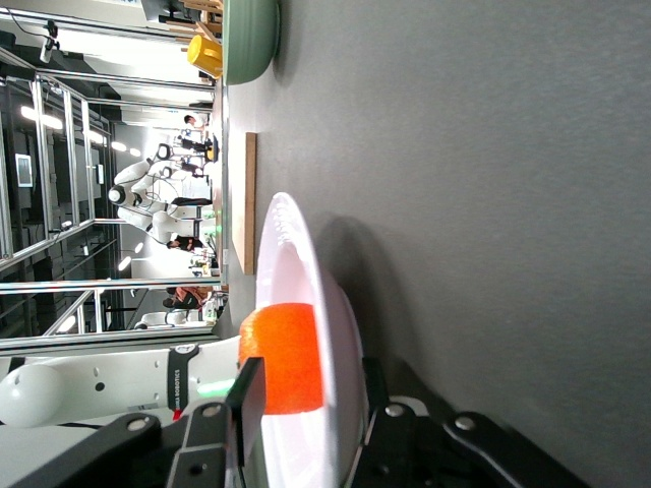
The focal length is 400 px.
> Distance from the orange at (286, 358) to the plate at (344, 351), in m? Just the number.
0.042
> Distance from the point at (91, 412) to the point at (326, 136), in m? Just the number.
0.678
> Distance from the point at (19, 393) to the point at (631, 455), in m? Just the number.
0.789
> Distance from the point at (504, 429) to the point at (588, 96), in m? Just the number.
0.086
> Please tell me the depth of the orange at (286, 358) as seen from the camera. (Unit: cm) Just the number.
18.8
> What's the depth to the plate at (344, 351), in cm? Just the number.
15.7
